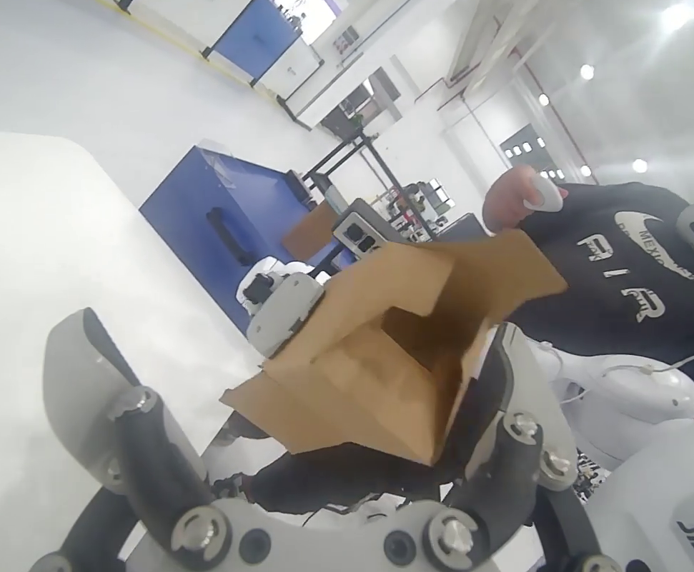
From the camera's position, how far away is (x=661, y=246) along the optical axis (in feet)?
2.085

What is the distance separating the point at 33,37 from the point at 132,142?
2.545ft

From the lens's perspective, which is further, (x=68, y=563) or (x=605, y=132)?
(x=605, y=132)

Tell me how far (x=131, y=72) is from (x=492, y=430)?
337.4 cm

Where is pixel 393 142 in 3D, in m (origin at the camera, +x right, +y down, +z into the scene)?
(1.008, -3.124, 7.689)

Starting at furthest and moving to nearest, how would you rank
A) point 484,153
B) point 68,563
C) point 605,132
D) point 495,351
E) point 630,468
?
point 484,153
point 605,132
point 630,468
point 495,351
point 68,563

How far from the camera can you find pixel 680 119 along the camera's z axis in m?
4.786

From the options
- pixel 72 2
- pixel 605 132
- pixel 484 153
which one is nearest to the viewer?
pixel 72 2

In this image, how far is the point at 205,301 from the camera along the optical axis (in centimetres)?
68.7

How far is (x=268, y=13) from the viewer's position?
4.355 m

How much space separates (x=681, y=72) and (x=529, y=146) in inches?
111.86

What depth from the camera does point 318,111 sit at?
6.200 metres

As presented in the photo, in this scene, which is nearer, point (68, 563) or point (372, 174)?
point (68, 563)

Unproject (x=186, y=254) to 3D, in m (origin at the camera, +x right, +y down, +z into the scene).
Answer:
(-0.346, -0.069, 0.725)

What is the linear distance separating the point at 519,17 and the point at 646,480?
8.071 metres

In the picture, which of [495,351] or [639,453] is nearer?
[495,351]

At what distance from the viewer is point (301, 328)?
0.200m

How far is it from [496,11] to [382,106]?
8.735 feet

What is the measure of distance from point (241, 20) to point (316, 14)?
212.4 centimetres

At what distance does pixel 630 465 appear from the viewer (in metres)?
0.293

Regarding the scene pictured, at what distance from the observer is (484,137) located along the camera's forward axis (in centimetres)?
730.6

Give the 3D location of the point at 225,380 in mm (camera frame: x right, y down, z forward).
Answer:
(-223, 174, 605)

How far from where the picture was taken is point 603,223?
716 millimetres
